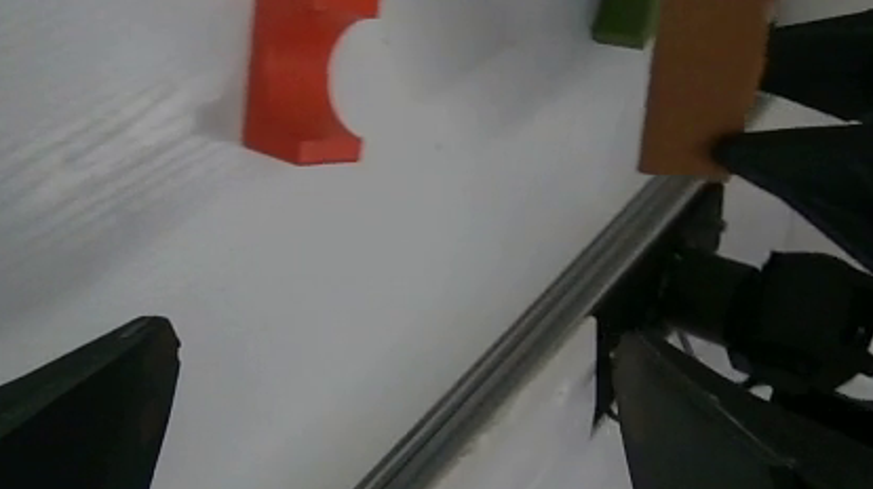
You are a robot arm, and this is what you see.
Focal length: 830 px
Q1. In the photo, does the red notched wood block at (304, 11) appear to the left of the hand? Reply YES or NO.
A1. YES.

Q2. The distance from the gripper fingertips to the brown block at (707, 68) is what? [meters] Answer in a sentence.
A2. The distance from the fingertips to the brown block at (707, 68) is 0.135m.

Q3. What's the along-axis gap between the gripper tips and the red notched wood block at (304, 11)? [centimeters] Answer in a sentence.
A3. The forward offset of the red notched wood block at (304, 11) from the gripper's fingertips along the gripper's axis is 14.0cm.

